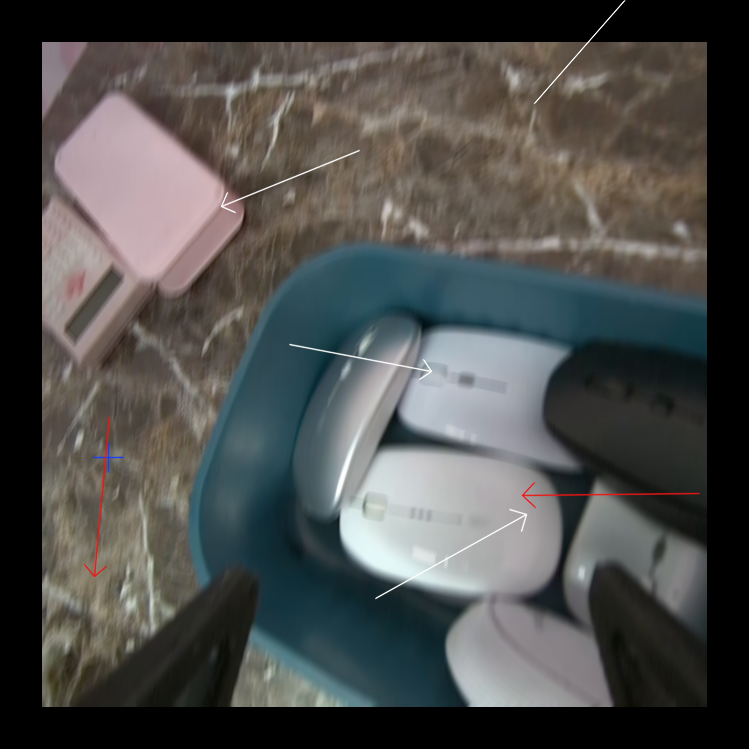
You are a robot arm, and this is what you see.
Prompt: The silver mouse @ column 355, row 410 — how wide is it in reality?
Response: 4.5 cm

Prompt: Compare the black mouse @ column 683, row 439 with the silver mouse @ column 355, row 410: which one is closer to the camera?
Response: the black mouse

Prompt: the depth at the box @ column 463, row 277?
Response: 17.3 cm

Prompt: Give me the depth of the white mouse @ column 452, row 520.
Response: 16.7 cm

